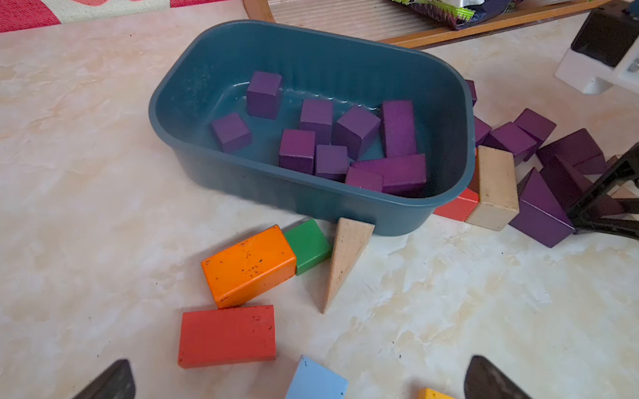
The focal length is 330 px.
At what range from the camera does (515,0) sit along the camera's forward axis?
444 mm

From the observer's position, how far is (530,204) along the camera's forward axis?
26.4 centimetres

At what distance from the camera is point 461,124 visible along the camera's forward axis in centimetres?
26.3

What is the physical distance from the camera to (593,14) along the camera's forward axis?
0.679 ft

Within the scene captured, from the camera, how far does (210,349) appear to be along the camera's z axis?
0.662ft

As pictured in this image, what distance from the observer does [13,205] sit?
0.837 ft

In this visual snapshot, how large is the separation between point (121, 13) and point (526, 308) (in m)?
0.576

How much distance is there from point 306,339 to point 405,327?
0.227 feet

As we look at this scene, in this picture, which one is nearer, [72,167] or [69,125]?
[72,167]

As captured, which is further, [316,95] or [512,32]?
[512,32]

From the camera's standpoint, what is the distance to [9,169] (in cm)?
27.3

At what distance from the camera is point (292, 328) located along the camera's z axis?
0.745ft

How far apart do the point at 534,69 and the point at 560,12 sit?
0.347 feet

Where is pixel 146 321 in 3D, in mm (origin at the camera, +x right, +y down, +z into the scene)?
(-120, 78, 220)

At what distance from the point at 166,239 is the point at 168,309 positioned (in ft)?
0.173

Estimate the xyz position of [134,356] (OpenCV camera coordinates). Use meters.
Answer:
(-0.121, 0.095, 0.208)

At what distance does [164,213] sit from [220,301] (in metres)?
0.100

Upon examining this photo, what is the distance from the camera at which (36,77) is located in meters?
0.339

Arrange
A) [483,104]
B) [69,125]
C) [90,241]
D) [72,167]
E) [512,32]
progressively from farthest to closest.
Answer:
[512,32]
[483,104]
[69,125]
[72,167]
[90,241]

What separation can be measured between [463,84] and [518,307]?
0.164 m

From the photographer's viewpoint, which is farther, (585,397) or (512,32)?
(512,32)

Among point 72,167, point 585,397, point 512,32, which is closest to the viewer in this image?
point 585,397

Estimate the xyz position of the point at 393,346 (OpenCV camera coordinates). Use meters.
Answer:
(0.049, 0.092, 0.228)
